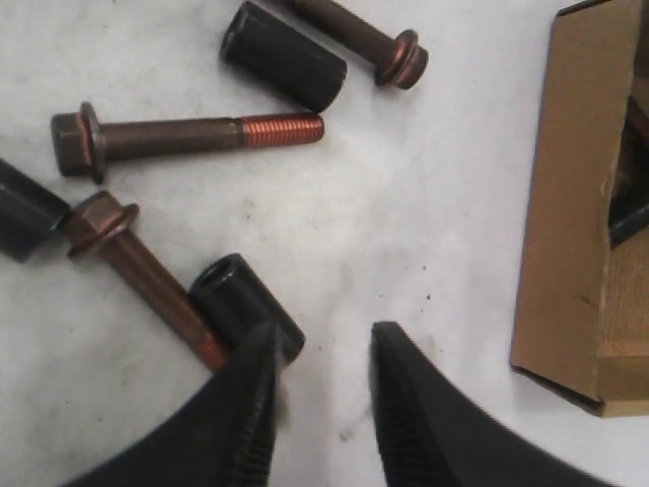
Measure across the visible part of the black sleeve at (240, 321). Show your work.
Actual span: about 1.8 cm
Endpoints: (221, 337), (272, 296)
Span in the image = sqrt((272 - 221)^2 + (337 - 296)^2) = 65 px
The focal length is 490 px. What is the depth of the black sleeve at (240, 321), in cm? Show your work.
Depth = focal length * actual span / span in the image = 490 * 1.8 / 65 = 13.6 cm
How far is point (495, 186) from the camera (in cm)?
20.1
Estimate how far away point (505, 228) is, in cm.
20.5
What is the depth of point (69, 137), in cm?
11.8
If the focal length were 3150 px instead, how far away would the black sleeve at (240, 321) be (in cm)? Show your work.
Depth = focal length * actual span / span in the image = 3150 * 1.8 / 65 = 87.2 cm
